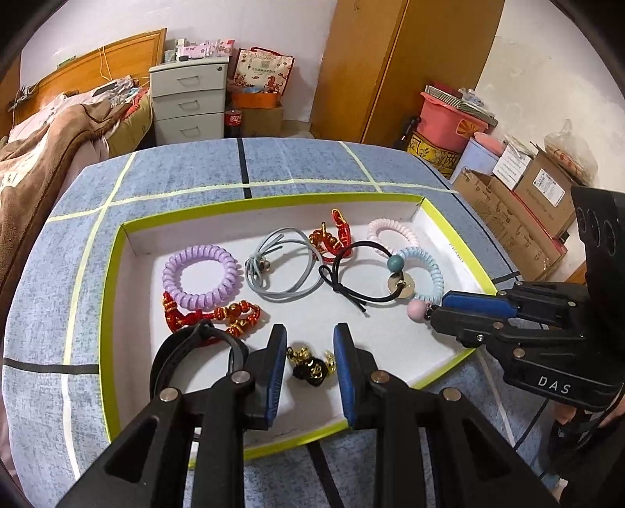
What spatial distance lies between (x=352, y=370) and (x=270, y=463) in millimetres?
75

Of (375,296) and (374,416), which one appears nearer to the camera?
(374,416)

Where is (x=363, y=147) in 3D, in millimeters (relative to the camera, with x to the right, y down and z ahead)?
(87, -194, 342)

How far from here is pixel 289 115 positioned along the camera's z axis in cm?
148.3

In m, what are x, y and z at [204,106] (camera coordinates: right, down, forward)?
(-0.514, -0.806, 0.905)

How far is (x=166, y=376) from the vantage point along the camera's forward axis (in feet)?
0.332

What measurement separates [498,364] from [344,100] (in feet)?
4.173

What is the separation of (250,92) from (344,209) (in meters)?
1.402

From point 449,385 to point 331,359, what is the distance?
0.093 meters

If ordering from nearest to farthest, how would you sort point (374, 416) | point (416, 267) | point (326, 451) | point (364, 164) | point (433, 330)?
point (374, 416)
point (326, 451)
point (433, 330)
point (416, 267)
point (364, 164)

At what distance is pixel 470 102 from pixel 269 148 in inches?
39.85

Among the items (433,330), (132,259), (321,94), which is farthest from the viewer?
(321,94)

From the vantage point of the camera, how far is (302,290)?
162 mm

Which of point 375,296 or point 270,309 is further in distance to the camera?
point 375,296

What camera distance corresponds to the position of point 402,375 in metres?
0.137

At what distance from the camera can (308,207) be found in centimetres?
18.6

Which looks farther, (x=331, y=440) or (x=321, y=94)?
(x=321, y=94)

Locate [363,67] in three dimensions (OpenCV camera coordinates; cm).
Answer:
(24.7, -90.9, 77.5)

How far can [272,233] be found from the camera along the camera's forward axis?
0.177 metres

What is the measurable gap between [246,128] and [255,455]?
5.162 feet

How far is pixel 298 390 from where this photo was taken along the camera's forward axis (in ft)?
0.399

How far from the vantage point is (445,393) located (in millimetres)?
64

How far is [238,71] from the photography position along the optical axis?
1004 millimetres
